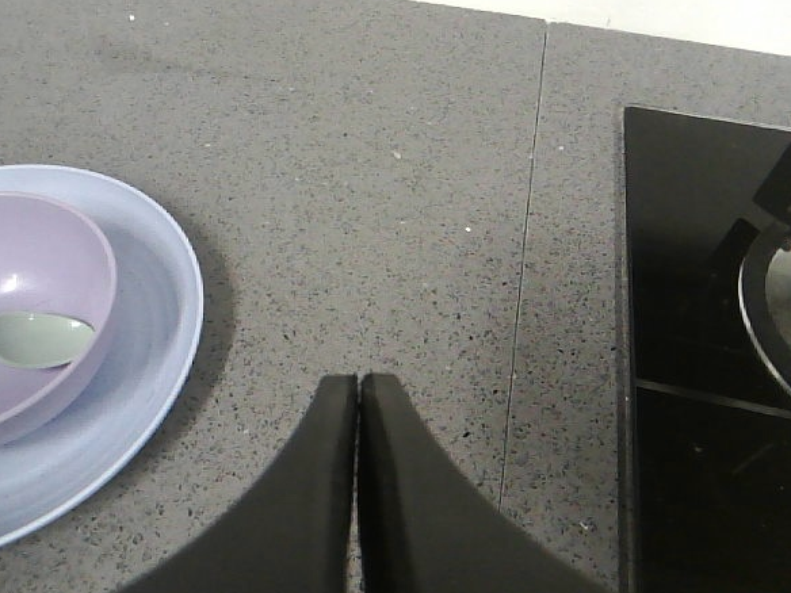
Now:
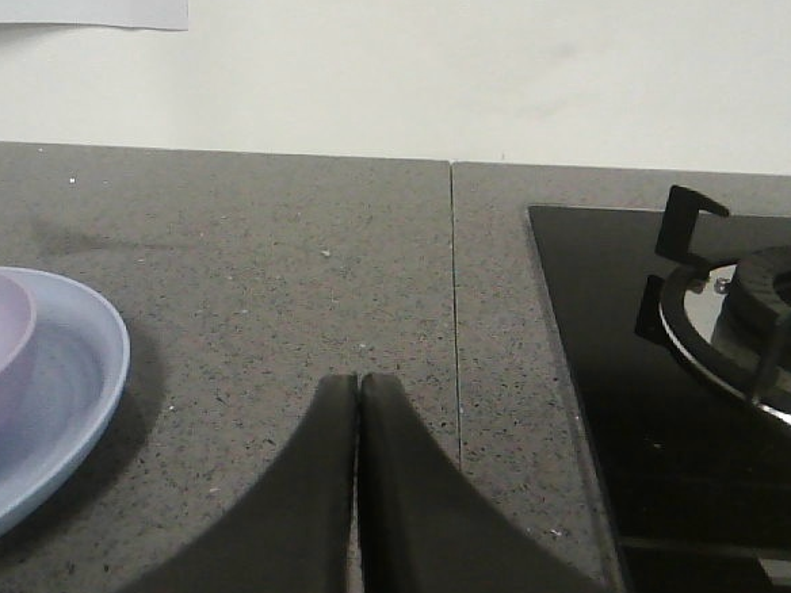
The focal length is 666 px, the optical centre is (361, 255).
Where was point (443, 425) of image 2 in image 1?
[494, 393]
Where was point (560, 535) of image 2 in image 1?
[586, 529]
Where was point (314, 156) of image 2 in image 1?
[393, 0]
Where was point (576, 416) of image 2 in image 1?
[626, 396]
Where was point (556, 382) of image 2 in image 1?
[613, 352]
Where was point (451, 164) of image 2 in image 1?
[547, 26]
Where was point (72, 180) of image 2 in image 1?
[132, 15]
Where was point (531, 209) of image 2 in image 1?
[628, 110]
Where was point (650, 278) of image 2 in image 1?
[739, 222]
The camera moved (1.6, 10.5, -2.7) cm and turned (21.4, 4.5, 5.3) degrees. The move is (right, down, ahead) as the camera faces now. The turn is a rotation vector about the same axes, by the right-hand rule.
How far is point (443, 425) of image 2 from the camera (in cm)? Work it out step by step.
Match in image 1: (494, 393)
Lens distortion: small
With the camera's turn undone = (494, 393) rotated by (-21.4, -4.5, -5.3) degrees = (484, 671)
Parallax in y = 671 - 425 = 246 px
Pixels from centre = 671 - 255 = 416 px
Depth = (focal length * move down - pixels from centre * move ahead) / parallax = (666 * 10.5 - 416 * (-2.7)) / 246 = (6993 - (-1123.2)) / 246 = 8116.2 / 246 = 33.0 cm
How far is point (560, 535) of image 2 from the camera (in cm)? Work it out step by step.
Match in image 1: (586, 529)
Lens distortion: small
With the camera's turn undone = (586, 529) rotated by (-21.4, -4.5, -5.3) degrees = (623, 849)
Parallax in y = 849 - 535 = 314 px
Pixels from centre = 849 - 255 = 594 px
Depth = (focal length * move down - pixels from centre * move ahead) / parallax = (666 * 10.5 - 594 * (-2.7)) / 314 = (6993 - (-1603.8)) / 314 = 8596.8 / 314 = 27.4 cm
